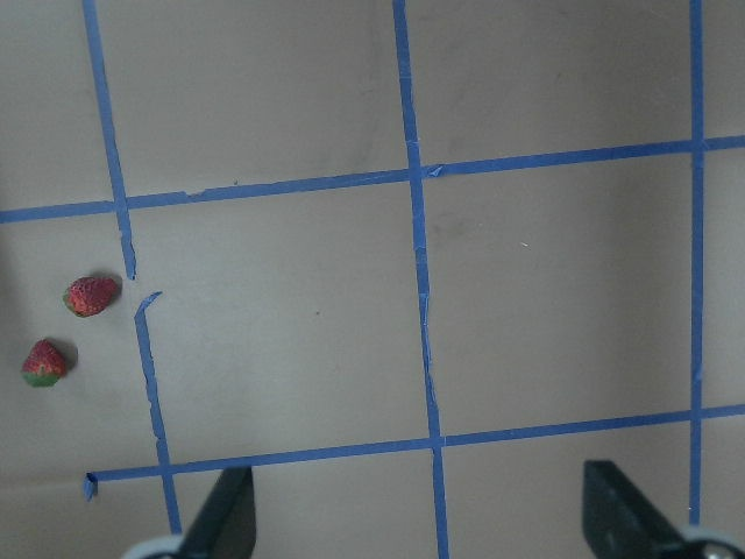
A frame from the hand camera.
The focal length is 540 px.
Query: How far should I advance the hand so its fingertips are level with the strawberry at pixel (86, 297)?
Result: It's 0.272 meters.
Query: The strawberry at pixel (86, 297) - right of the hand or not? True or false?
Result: False.
